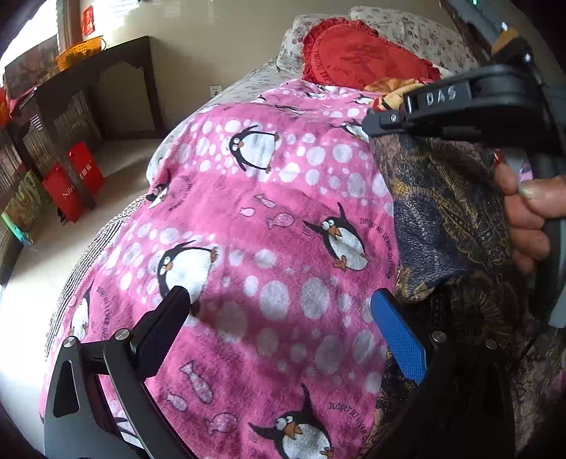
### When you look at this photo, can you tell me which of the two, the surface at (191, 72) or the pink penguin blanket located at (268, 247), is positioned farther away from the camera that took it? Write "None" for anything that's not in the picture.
surface at (191, 72)

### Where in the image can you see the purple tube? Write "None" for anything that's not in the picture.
None

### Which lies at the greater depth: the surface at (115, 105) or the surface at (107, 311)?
surface at (115, 105)

